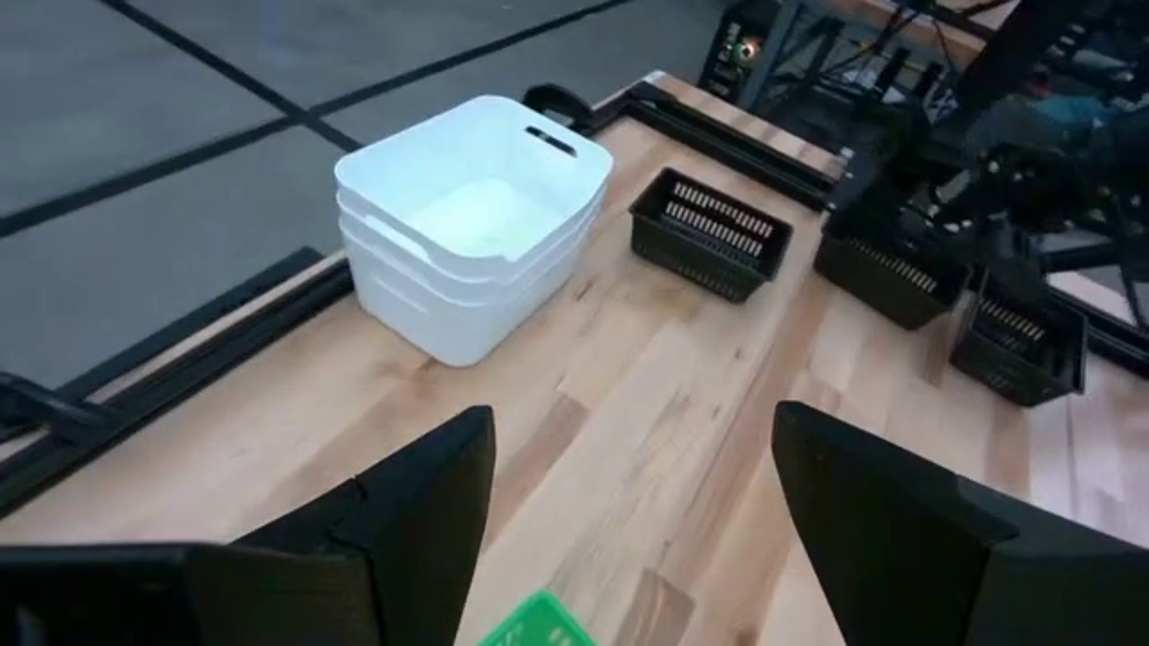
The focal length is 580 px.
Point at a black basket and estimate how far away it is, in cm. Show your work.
Location: (679, 203)
Edge pixels: (635, 203), (775, 270)
Apparent size = √((775 - 635)² + (270 - 203)²) = 155 px
Real size ≈ 15.9 cm
Depth = focal length × real size / apparent size = 580 × 15.9 / 155 = 59.5 cm
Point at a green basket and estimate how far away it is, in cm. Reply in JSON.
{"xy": [548, 616], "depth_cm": 34.4}
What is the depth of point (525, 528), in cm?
38.7
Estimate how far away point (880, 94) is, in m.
2.842
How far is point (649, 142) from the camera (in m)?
0.784
